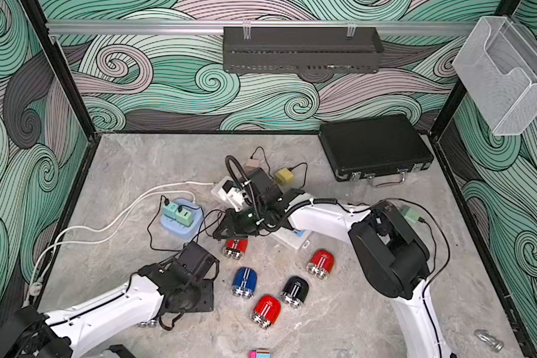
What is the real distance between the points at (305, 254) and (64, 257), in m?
0.63
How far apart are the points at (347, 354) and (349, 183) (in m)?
0.47
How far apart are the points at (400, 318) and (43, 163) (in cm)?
94.8
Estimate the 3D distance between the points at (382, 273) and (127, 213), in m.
0.72
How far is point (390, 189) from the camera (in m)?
1.09
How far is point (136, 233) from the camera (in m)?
0.99
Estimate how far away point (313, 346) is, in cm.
81.0
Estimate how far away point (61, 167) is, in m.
1.10
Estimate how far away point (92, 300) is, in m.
0.52
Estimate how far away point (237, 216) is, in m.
0.86
